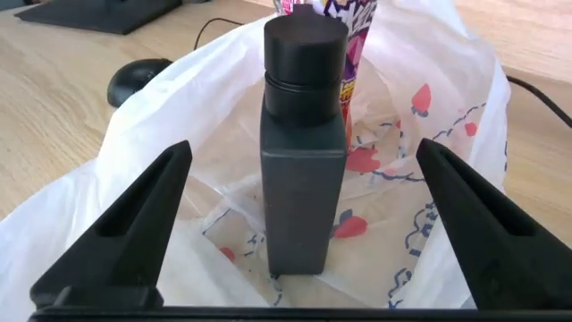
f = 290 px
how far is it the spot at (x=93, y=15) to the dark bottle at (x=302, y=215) About 589 mm
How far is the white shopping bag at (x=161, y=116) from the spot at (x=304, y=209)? About 134 mm
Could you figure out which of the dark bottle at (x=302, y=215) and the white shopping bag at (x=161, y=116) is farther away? The white shopping bag
